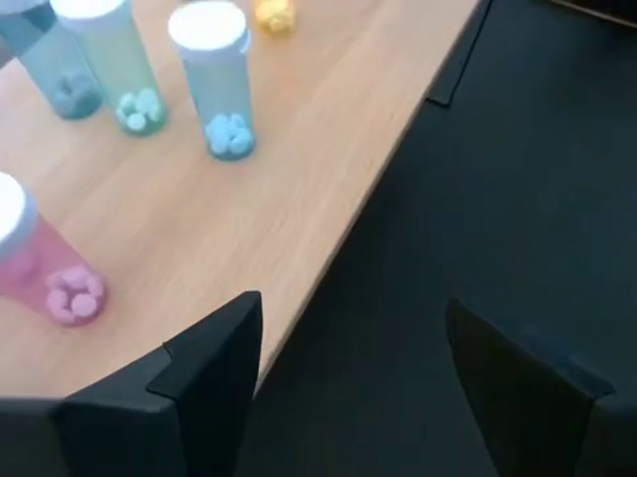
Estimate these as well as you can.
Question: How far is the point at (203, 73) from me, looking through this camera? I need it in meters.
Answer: Around 0.153 m

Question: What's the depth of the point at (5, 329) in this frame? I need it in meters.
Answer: Around 0.151 m

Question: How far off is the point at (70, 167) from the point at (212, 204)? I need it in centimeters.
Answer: Around 6.5 cm

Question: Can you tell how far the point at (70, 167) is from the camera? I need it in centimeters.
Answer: Around 18.1 cm

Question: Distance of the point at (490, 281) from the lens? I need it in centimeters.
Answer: Around 32.8 cm

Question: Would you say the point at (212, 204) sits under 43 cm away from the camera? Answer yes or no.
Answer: Yes

